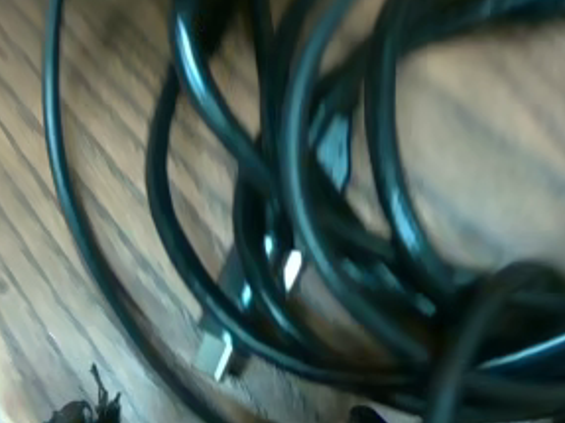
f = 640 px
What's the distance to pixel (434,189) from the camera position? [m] The camera is 0.135 meters from pixel (434,189).
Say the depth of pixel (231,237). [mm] Close to 136 millimeters.
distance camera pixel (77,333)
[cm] 13.3 centimeters or so.
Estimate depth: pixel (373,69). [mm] 130 millimeters from the camera.
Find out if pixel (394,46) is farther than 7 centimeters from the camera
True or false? True
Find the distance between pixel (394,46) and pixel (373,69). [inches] 0.3 inches or so.
